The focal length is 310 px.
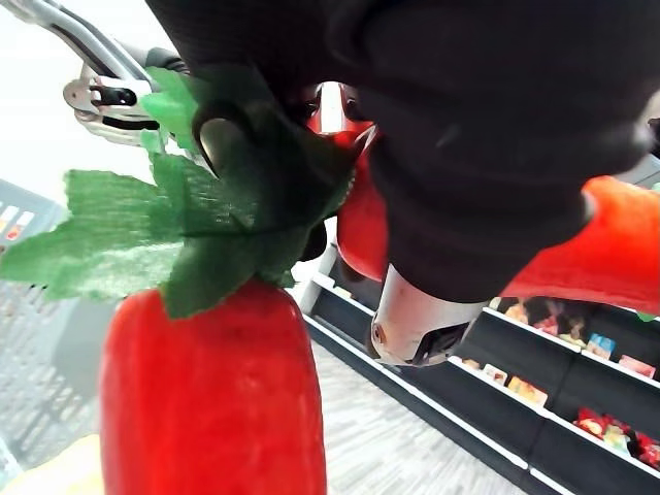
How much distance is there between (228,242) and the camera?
0.299ft

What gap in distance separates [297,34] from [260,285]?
6.6cm

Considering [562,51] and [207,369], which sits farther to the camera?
[207,369]

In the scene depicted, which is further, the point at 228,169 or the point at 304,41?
the point at 228,169

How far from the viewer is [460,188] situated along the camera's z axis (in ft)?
0.207

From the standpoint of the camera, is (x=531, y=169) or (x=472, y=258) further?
(x=472, y=258)

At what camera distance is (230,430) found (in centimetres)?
8.7

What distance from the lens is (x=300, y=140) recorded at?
9.2cm

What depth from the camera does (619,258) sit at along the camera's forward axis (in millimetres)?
105

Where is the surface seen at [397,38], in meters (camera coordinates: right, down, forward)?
(0.009, -0.034, 0.048)

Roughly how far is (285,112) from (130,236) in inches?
2.27

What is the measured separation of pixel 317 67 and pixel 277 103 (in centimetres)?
1.7

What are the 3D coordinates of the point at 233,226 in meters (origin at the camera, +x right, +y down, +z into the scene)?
(-0.031, -0.009, 0.093)

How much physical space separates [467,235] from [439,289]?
0.023 meters

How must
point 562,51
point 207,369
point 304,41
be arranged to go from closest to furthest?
point 562,51, point 304,41, point 207,369

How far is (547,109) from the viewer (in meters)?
0.047

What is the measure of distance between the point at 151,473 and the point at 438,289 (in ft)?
0.302

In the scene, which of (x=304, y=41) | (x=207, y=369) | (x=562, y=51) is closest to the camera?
(x=562, y=51)

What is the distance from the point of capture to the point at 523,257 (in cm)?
7.5

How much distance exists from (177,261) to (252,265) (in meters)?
0.020

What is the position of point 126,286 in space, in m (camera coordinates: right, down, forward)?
(-0.061, 0.008, 0.090)

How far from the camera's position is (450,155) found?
0.058m

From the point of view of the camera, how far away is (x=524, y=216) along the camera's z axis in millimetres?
65
